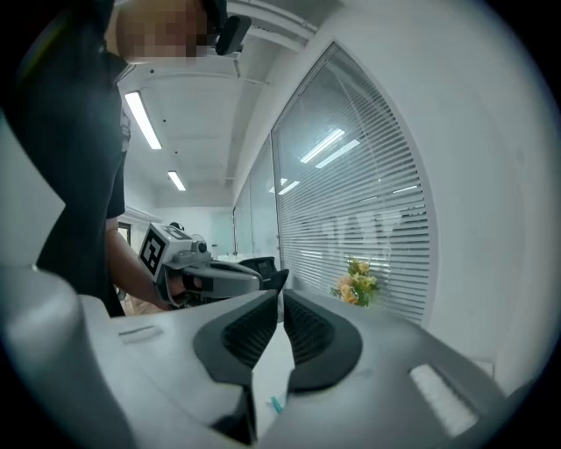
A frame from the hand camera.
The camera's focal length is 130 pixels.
How far into the scene is the point at column 247, row 285, counting from the camera?
About 158mm
does the point at column 367, row 195 sit further than 800mm away from the lens
Yes or no?
No
Guess how far the point at column 352, row 115 is from the lens.
About 496mm
Could you estimate how far the point at column 306, row 244 is from the camera?
About 909mm
